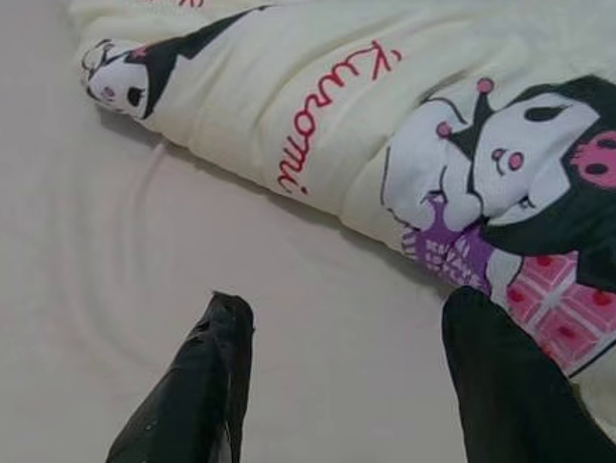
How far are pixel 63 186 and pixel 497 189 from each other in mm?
401

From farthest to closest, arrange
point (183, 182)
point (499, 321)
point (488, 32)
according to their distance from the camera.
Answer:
point (183, 182) → point (488, 32) → point (499, 321)

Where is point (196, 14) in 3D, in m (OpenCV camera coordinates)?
(-0.118, -0.228, 0.607)

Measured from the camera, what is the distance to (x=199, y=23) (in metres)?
0.595

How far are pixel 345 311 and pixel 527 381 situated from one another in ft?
1.188

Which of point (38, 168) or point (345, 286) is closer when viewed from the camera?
point (345, 286)

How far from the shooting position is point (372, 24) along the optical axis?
18.00 inches

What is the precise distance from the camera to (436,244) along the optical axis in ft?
1.261

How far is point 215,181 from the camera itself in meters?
0.531

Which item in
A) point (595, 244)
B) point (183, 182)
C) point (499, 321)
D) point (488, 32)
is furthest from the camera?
point (183, 182)

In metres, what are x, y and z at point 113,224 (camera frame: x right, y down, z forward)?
(-0.176, -0.006, 0.509)

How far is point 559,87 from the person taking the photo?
1.251 ft

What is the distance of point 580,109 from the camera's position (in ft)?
1.173

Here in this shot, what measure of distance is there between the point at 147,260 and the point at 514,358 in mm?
432

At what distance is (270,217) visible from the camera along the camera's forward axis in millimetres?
500

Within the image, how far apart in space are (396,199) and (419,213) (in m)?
0.020

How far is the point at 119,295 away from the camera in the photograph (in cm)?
46.2

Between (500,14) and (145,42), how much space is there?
0.330 meters

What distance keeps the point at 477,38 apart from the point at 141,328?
1.105ft

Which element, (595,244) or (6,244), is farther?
(6,244)

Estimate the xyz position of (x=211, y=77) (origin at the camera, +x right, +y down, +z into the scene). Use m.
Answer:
(-0.079, -0.125, 0.469)

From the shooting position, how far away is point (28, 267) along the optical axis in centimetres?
48.5
